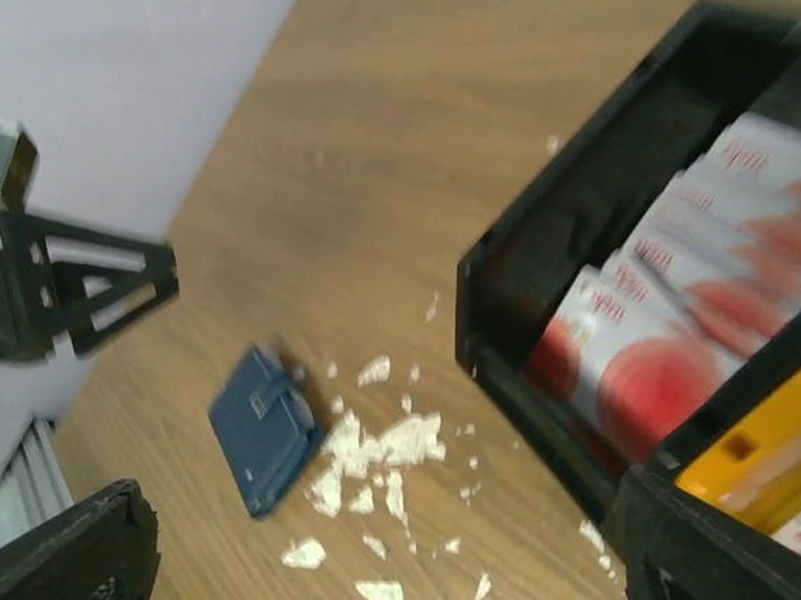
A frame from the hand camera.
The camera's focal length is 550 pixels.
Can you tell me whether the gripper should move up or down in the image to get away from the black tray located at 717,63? down
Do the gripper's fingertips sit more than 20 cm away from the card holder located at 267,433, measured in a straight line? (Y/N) Y
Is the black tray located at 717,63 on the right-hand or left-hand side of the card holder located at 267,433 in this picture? right
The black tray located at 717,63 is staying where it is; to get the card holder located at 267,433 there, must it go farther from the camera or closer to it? closer
